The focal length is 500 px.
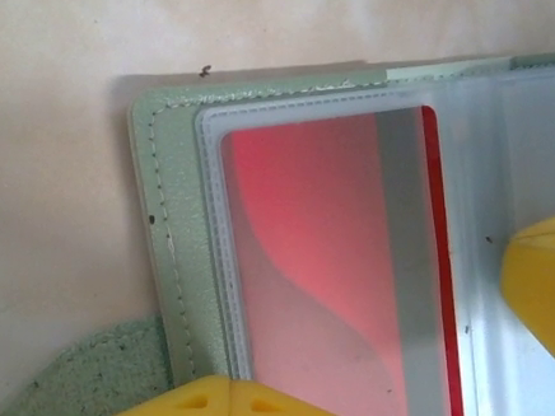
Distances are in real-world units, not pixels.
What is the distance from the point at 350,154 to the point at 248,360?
0.049m

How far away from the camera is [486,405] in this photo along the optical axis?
13.4 centimetres

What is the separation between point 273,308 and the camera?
10.2 centimetres

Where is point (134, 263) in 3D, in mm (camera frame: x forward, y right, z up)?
(91, -27, -10)

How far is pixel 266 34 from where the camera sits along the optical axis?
0.340ft

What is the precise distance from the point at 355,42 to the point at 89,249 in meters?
0.073

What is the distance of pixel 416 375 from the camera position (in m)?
0.121

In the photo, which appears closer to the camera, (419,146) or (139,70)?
(139,70)

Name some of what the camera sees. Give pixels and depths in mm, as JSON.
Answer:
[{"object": "thin red plastic credit card", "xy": [323, 269], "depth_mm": 108}]

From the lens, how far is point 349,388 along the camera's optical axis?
0.111 meters

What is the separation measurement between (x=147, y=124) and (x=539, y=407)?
131 millimetres

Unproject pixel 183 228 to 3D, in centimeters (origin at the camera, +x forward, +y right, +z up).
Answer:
(9.3, -1.8, -0.4)

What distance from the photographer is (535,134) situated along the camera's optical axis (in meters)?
0.138

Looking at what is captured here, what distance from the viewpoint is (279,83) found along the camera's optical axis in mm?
103

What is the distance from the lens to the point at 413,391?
121mm

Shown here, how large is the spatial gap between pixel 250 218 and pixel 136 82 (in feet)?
0.110

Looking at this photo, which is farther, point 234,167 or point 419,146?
point 419,146
